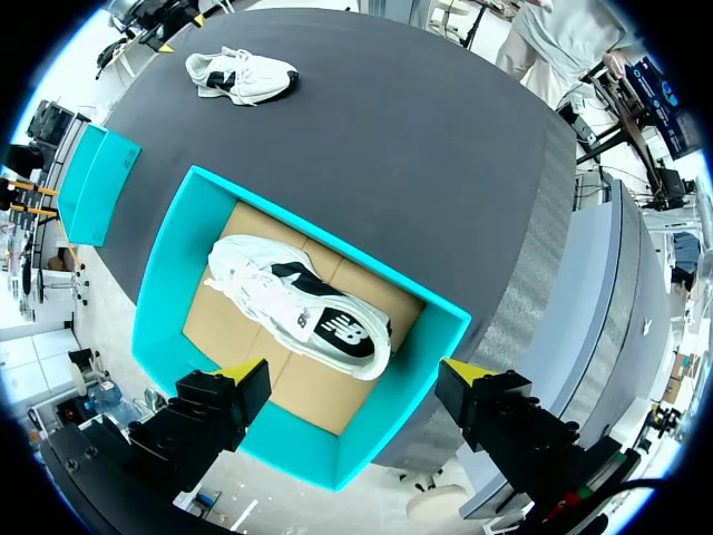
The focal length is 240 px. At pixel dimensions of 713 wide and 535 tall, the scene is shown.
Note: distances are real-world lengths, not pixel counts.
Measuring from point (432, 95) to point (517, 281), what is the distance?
403 millimetres

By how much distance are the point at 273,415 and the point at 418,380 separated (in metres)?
0.250

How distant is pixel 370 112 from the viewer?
1.184 feet

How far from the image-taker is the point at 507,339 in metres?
0.358

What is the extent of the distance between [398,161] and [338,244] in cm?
23.2

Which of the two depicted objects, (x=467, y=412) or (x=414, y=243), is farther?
(x=414, y=243)

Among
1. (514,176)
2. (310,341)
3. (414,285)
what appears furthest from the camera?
(514,176)

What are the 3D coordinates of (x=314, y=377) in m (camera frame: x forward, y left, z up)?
(0.355, 0.065, -0.170)

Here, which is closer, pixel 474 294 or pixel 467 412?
pixel 467 412

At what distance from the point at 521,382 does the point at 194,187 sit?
0.358 metres

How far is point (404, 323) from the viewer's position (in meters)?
0.354

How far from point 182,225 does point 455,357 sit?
46.8cm

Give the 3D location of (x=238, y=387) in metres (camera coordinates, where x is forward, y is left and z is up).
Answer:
(0.070, 0.042, -0.041)

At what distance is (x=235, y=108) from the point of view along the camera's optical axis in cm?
36.3

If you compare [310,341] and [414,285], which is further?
[310,341]

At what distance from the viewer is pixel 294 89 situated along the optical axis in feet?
1.187

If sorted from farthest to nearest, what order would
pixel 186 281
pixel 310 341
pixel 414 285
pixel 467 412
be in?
1. pixel 186 281
2. pixel 310 341
3. pixel 414 285
4. pixel 467 412

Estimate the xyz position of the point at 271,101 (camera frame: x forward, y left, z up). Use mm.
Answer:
(362, 169, 346)

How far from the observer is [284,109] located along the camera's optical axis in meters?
0.362

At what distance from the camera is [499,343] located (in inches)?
14.11

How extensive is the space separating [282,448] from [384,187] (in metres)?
0.431

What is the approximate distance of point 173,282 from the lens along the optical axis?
28.6 cm

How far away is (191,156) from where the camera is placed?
1.193ft
